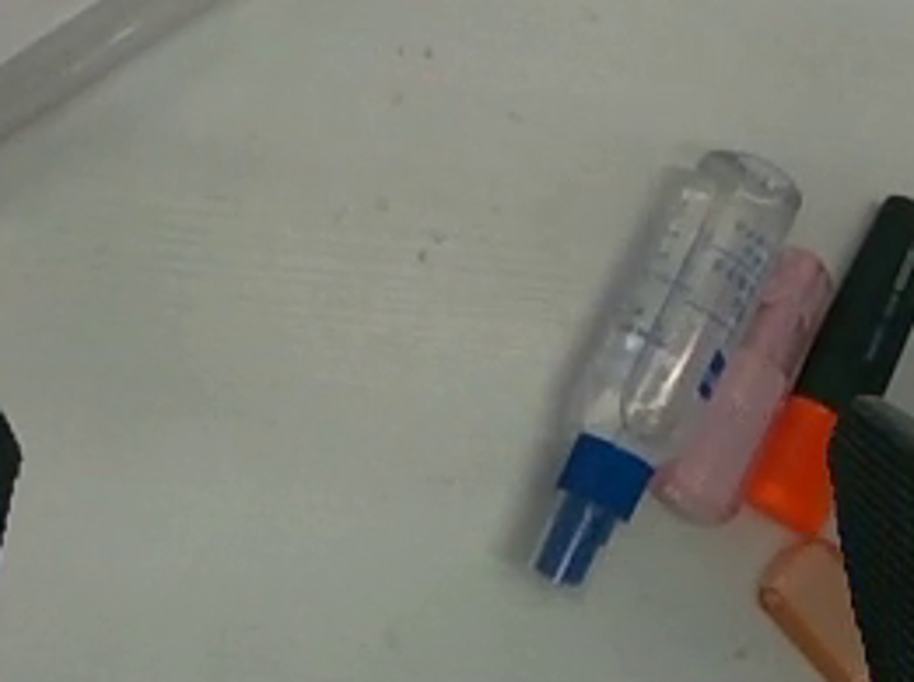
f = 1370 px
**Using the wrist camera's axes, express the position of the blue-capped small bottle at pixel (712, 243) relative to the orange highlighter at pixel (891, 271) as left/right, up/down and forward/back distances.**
left 5.8 centimetres, up 0.8 centimetres, back 3.0 centimetres

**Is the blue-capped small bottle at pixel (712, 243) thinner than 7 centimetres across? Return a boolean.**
true

